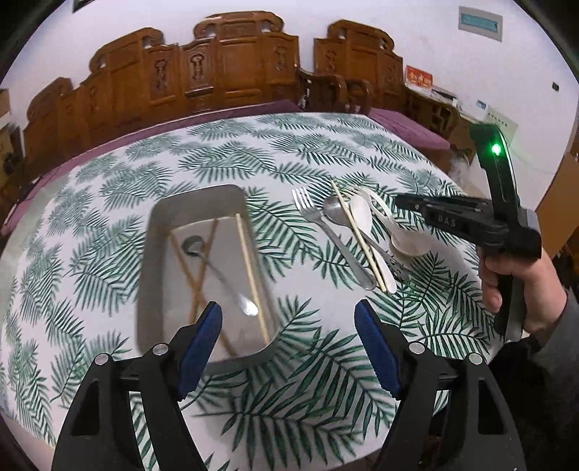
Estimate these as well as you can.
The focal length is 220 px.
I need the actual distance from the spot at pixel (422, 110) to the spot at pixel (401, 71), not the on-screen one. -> 0.383m
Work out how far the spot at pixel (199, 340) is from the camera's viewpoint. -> 0.087m
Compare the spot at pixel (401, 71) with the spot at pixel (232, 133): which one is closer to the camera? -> the spot at pixel (232, 133)
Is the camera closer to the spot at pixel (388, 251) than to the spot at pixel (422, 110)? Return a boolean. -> true
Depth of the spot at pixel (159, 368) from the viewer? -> 0.063m
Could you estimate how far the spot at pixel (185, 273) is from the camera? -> 0.243m
